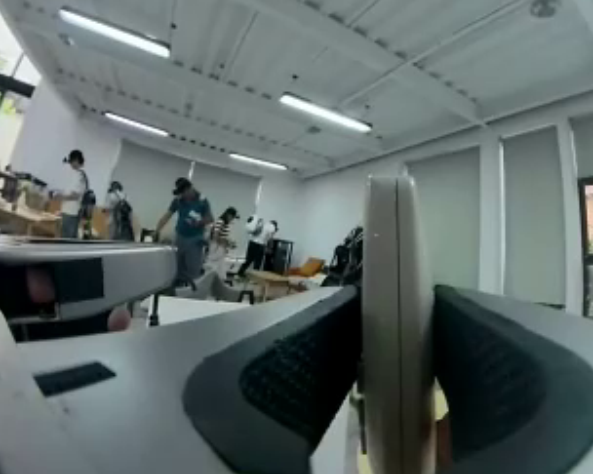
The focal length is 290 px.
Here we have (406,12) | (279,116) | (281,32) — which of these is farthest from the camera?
(279,116)

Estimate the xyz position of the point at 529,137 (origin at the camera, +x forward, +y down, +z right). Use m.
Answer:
(2.615, -1.050, 2.707)

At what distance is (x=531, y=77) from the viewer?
2097 mm

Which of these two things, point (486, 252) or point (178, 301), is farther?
point (486, 252)

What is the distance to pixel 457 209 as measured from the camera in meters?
3.692

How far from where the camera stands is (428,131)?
12.707 ft

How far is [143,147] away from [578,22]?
7.486 metres

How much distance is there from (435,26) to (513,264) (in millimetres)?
2844

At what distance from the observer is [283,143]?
6.103 m

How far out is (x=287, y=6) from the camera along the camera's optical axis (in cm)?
200.7

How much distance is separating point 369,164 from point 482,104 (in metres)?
2.769

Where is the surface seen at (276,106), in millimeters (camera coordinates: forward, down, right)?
(4215, -1886, -382)

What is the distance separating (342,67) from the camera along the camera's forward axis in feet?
9.519

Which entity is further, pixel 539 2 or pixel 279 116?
pixel 279 116

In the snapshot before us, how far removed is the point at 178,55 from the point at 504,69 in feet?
12.862

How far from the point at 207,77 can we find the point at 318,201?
4068 millimetres

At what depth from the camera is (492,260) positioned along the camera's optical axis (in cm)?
312.1

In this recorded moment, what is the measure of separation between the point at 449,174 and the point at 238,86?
130.34 inches

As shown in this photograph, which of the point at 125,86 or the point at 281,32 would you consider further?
the point at 125,86

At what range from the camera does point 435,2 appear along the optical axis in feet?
5.278

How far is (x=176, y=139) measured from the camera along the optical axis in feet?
20.152

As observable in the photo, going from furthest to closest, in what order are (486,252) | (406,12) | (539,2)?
(486,252), (406,12), (539,2)

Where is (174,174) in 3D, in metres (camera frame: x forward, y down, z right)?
(6.454, -1.204, -2.637)
